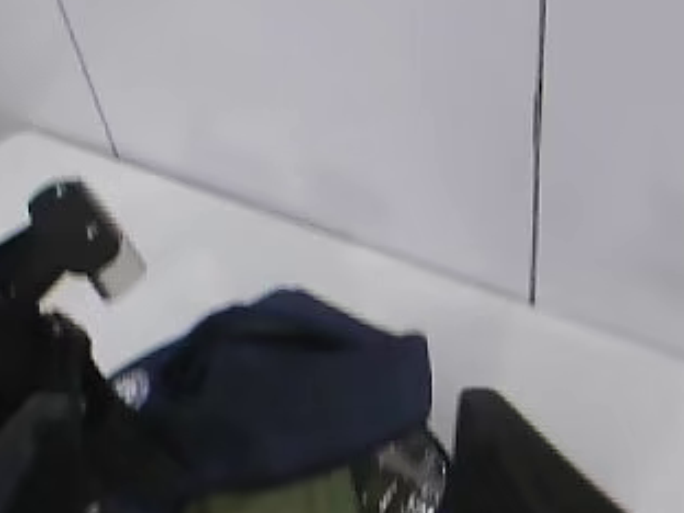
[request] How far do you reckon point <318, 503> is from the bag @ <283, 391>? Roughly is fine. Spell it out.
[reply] eleven centimetres
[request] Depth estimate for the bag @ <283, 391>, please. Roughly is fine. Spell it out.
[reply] fifty centimetres
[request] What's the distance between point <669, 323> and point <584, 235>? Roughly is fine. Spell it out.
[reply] nine centimetres
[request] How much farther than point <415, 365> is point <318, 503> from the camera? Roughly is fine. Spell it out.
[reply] eight centimetres
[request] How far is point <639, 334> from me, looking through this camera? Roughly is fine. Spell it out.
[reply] seventy-six centimetres
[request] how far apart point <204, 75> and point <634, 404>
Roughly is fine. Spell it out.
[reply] thirty-eight centimetres
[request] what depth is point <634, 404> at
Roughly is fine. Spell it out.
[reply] seventy-four centimetres
